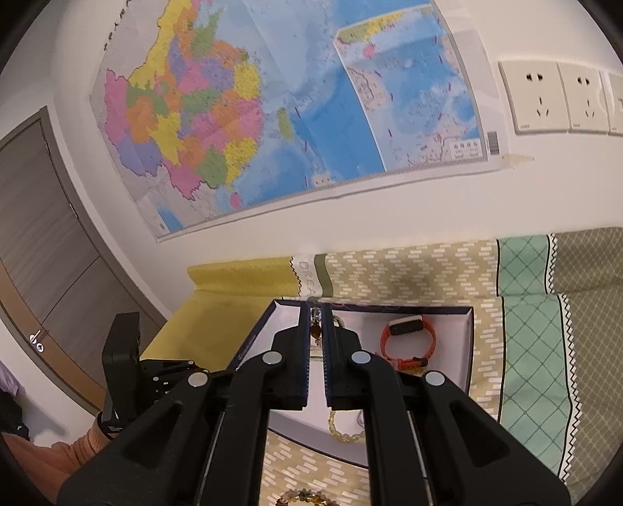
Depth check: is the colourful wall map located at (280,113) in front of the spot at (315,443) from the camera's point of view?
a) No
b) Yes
a
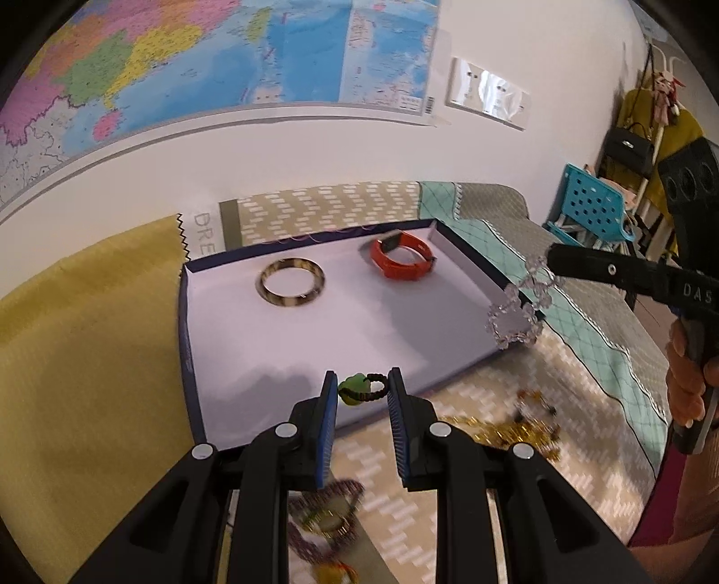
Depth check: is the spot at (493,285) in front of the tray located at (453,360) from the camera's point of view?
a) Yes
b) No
b
